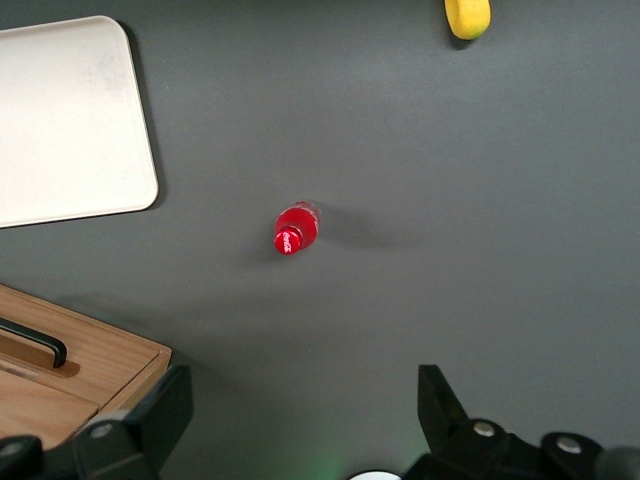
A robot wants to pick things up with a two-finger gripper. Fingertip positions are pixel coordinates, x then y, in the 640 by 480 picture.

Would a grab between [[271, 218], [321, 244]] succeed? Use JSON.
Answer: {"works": true}

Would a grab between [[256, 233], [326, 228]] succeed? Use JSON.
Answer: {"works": true}

